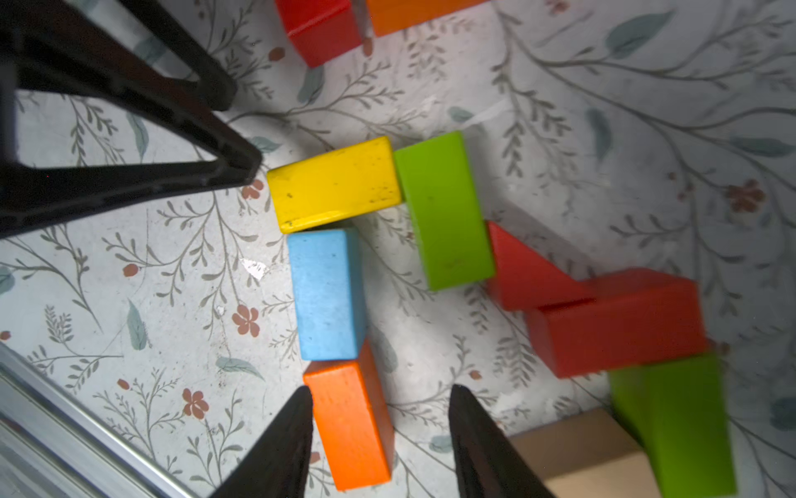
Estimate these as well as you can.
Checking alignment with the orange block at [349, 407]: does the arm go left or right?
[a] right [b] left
[b]
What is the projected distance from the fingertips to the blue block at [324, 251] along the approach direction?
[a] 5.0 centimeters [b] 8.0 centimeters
[a]
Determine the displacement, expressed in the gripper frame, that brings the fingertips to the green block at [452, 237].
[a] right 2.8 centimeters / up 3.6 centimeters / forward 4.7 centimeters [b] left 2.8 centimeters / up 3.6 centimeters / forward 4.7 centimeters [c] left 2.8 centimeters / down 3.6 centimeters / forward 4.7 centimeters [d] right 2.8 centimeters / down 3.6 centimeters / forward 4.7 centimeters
[a]
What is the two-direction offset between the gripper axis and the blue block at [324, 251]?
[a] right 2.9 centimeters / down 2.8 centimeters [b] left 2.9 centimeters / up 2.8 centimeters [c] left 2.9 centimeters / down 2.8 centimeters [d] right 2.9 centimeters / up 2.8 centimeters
[b]
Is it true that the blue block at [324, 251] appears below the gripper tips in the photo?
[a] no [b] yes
[a]
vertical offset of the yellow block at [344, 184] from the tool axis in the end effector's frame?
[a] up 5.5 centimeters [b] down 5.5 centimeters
[a]
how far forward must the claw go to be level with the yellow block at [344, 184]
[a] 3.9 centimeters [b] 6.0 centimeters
[b]
